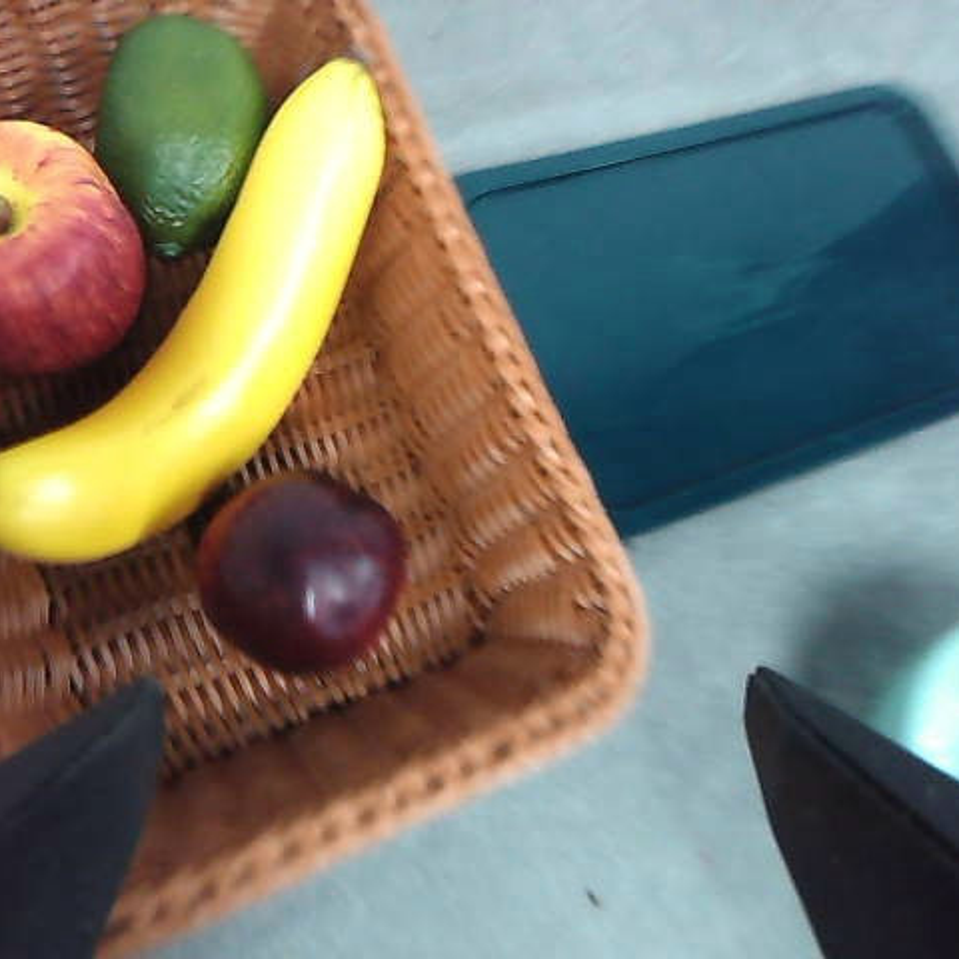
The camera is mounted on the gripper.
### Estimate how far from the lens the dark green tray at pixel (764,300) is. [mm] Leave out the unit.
391

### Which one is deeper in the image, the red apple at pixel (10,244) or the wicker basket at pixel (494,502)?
wicker basket

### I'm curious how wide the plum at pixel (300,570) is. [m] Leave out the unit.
0.06

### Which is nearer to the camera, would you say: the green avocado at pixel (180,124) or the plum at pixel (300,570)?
plum

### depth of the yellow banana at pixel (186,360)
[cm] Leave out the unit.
28

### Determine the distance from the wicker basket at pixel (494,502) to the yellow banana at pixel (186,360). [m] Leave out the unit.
0.11

